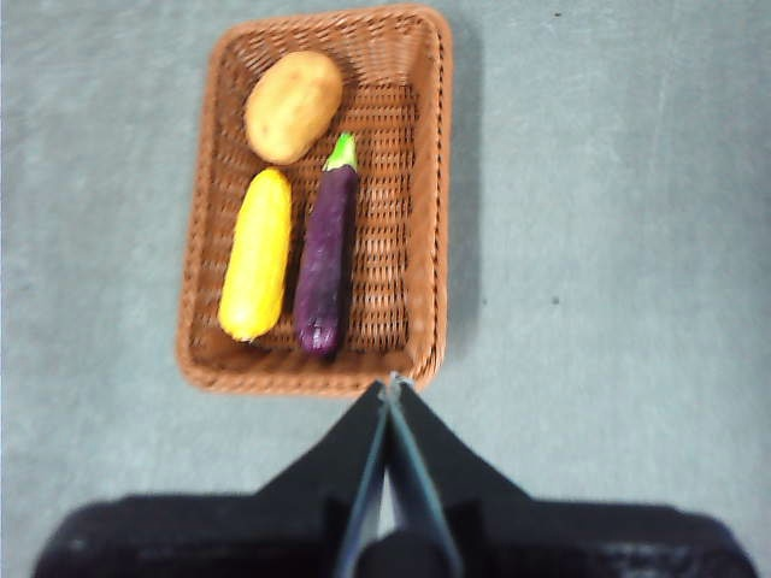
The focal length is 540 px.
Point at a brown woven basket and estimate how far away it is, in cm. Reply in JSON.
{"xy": [416, 181], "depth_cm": 41.8}
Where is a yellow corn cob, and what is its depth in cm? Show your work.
Pixel: (255, 253)
Edge pixels: (244, 341), (275, 168)
Apparent size = √((275 − 244)² + (341 − 168)²) = 176 px
Physical size ≈ 13.7 cm
Depth = focal length × physical size ÷ apparent size = 540 × 13.7 ÷ 176 = 42.0 cm
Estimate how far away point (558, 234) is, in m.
0.418
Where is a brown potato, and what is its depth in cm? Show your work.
Pixel: (292, 105)
Edge pixels: (252, 148), (334, 60)
Apparent size = √((334 − 252)² + (148 − 60)²) = 120 px
Physical size ≈ 9.2 cm
Depth = focal length × physical size ÷ apparent size = 540 × 9.2 ÷ 120 = 41.4 cm
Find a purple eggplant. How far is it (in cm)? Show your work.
Pixel: (323, 253)
Edge pixels: (314, 353), (345, 132)
Apparent size = √((345 − 314)² + (353 − 132)²) = 223 px
Physical size ≈ 16.9 cm
Depth = focal length × physical size ÷ apparent size = 540 × 16.9 ÷ 223 = 40.9 cm
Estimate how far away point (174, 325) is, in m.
0.458
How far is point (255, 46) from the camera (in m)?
0.437
